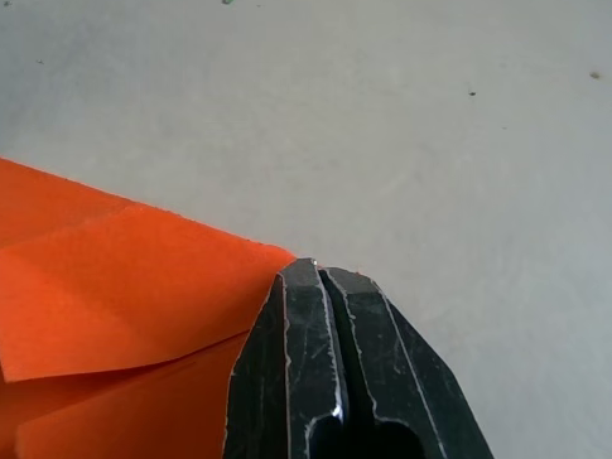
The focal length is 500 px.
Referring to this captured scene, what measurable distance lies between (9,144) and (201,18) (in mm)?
69

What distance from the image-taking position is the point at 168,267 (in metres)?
0.103

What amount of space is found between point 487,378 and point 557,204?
55 millimetres

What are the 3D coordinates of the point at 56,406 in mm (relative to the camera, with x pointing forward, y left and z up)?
(85, 44, -31)

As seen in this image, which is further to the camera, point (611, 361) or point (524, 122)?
point (524, 122)

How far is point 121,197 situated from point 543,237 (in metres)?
0.103

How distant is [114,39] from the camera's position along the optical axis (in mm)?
142

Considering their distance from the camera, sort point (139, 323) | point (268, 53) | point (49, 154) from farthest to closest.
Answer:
point (268, 53)
point (49, 154)
point (139, 323)

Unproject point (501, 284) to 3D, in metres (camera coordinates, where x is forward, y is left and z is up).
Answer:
(0.116, -0.045, -0.013)

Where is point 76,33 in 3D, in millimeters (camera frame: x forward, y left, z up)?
(142, 68, 58)

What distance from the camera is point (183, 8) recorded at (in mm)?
152

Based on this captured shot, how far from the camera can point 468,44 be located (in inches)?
6.40

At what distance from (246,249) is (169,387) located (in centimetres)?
3.4

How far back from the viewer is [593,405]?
0.337 feet

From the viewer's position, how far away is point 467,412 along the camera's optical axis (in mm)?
63

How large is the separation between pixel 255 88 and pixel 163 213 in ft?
0.159

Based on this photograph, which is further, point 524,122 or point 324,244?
point 524,122

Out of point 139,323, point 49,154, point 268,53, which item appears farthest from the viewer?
point 268,53

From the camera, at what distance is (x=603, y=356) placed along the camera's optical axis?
0.359 feet

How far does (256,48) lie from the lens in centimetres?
14.7

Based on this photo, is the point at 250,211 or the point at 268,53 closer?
the point at 250,211

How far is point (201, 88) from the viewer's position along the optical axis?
0.136 metres
